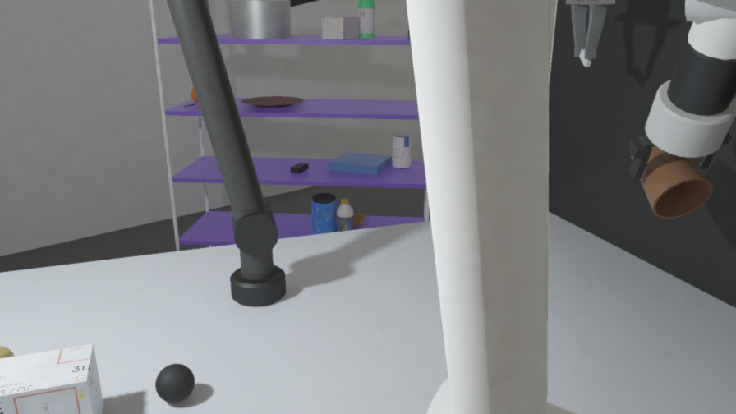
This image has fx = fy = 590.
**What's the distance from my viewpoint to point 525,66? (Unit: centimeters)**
25.5

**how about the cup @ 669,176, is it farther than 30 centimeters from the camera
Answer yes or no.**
yes

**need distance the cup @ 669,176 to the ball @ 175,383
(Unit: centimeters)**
61.0

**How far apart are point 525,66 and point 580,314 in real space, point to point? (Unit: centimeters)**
63.1

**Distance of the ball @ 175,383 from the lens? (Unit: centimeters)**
60.8

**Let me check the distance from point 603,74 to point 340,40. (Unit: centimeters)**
99.2

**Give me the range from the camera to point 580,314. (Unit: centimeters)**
80.9

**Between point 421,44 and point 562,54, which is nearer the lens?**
point 421,44

